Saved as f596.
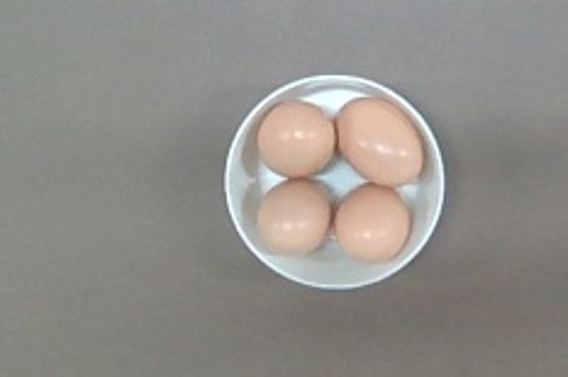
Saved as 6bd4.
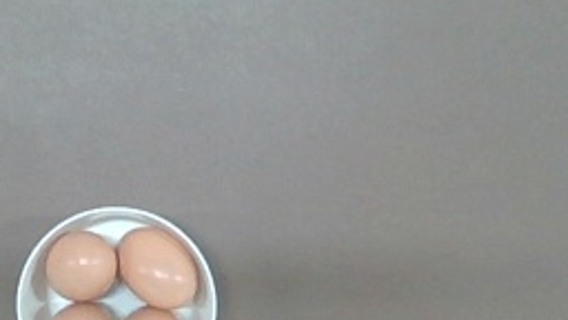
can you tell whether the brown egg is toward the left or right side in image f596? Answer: right
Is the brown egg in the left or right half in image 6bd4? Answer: left
